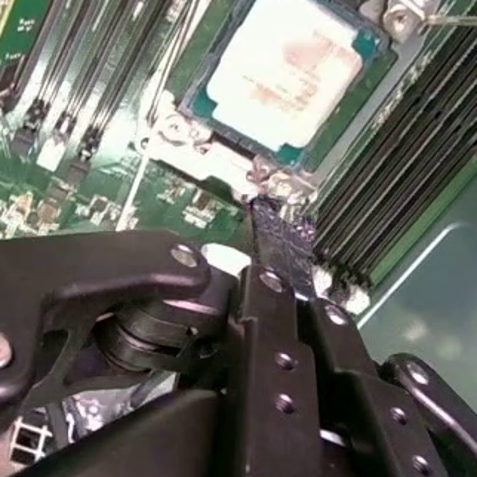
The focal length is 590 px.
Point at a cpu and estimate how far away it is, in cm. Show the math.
Pixel: (282, 59)
Edges: (227, 22), (352, 96)
Span in pixels = √((352 - 227)² + (96 - 22)²) = 145 px
True span ≈ 5.2 cm
Depth = focal length · true span / span in pixels = 590 · 5.2 / 145 = 21.2 cm
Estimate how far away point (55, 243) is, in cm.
9.7
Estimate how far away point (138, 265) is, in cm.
10.4
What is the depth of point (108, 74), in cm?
20.1
